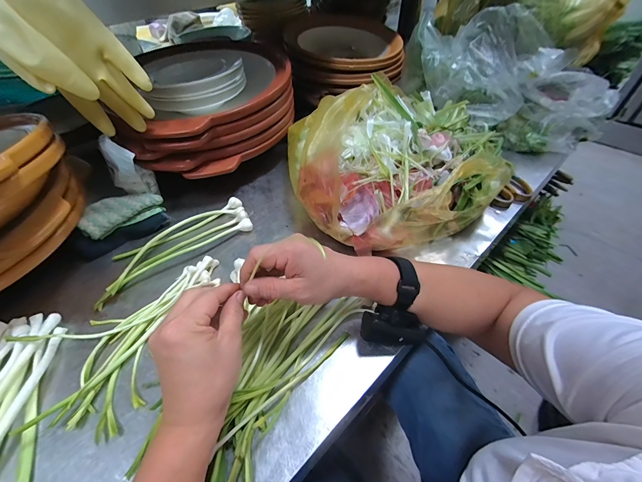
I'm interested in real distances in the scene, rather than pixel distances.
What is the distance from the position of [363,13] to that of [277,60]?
1.890 ft

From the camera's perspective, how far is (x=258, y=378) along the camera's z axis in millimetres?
318

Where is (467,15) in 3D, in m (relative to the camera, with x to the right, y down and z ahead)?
(0.326, -0.500, 0.628)

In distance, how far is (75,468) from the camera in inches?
10.99

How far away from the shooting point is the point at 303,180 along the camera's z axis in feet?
1.503

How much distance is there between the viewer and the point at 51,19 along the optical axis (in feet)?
1.096

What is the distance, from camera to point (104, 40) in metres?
0.363

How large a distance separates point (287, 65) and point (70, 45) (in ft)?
1.223

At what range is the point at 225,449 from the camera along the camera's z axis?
27.7cm

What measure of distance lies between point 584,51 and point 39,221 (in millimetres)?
1045

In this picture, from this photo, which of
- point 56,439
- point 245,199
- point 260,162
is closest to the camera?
point 56,439

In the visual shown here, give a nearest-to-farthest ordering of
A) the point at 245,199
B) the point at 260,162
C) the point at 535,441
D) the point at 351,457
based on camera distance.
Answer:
the point at 535,441
the point at 245,199
the point at 260,162
the point at 351,457

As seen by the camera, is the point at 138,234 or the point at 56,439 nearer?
the point at 56,439

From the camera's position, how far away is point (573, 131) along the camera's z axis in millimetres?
610

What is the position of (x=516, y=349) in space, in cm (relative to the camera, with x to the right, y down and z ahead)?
(20.7, 11.5, 30.0)

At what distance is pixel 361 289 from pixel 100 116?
0.447 meters

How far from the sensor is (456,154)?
0.487 m

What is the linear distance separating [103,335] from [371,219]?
14.98 inches

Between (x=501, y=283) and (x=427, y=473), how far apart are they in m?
0.319

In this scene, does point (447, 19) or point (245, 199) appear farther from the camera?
point (447, 19)

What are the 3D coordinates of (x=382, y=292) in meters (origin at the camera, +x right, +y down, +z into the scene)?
(0.067, 0.056, 0.309)

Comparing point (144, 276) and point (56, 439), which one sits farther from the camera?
point (144, 276)

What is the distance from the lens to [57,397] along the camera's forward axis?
0.329 metres
